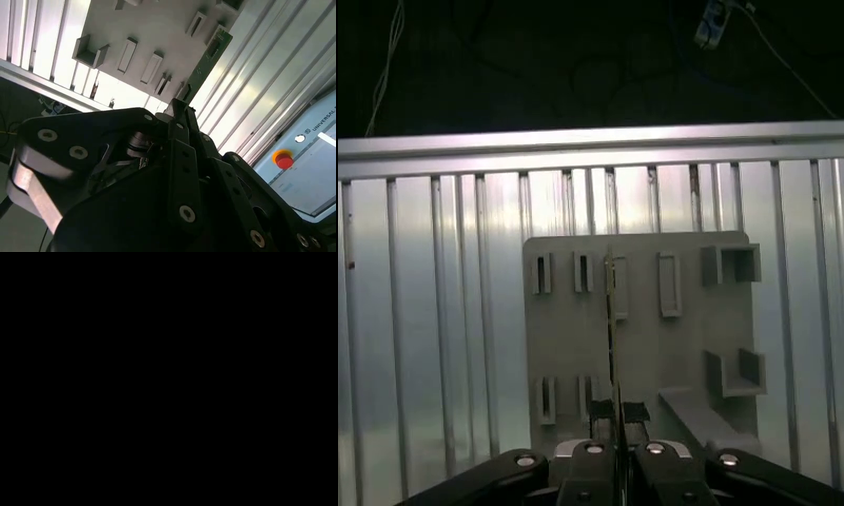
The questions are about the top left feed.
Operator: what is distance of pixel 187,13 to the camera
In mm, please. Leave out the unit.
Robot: 310
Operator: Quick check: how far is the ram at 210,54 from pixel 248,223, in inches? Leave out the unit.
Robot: 5.1
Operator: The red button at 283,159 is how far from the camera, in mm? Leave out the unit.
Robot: 382
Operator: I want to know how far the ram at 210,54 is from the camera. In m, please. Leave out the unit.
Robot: 0.163
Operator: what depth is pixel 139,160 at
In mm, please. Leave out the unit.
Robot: 116
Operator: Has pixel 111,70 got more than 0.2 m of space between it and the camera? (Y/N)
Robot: Y
